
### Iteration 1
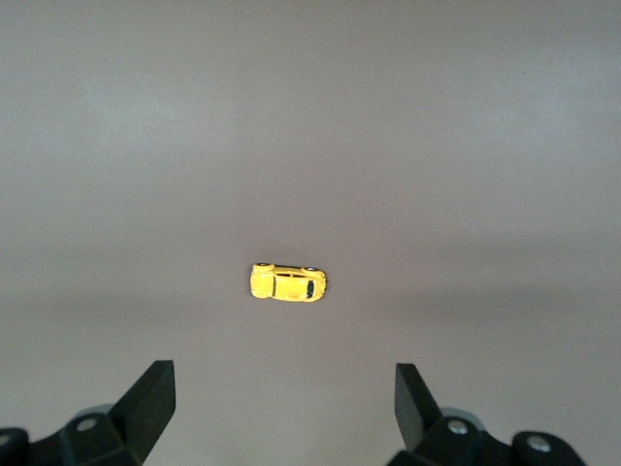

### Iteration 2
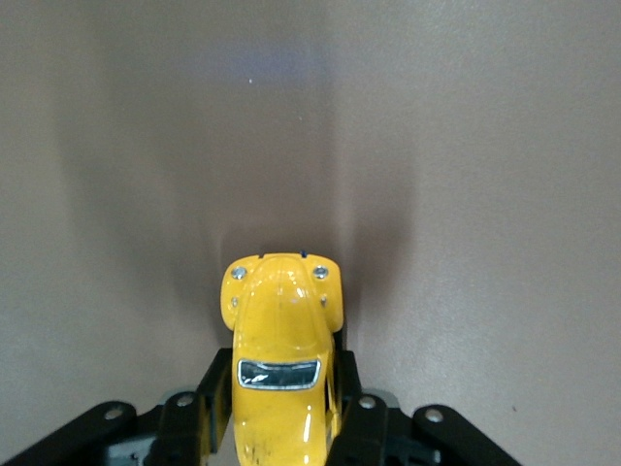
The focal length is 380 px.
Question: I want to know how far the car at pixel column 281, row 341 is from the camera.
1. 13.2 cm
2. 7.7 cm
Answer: 1.

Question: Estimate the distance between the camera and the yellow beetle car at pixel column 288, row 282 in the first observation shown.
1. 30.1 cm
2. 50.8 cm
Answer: 2.

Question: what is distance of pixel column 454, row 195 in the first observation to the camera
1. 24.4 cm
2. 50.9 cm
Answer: 2.

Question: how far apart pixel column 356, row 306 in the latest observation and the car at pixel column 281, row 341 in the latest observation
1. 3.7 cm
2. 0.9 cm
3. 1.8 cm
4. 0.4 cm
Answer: 1.

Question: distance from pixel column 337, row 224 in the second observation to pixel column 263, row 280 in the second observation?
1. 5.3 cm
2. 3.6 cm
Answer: 2.

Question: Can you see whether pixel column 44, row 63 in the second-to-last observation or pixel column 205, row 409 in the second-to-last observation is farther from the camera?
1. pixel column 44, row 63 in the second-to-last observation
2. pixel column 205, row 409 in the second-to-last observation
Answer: 2.

